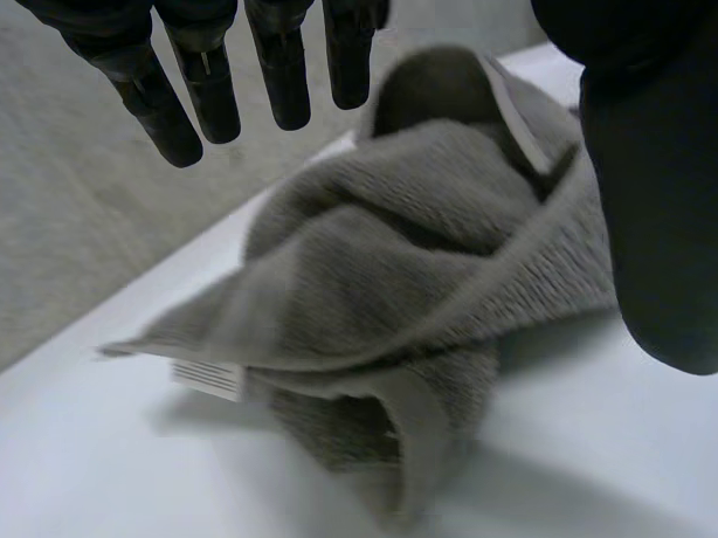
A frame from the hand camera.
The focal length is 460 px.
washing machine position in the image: washing machine not found
the spot at column 236, row 529 minus the spot at column 667, row 387 depth: 4cm
table position in the image: column 102, row 483
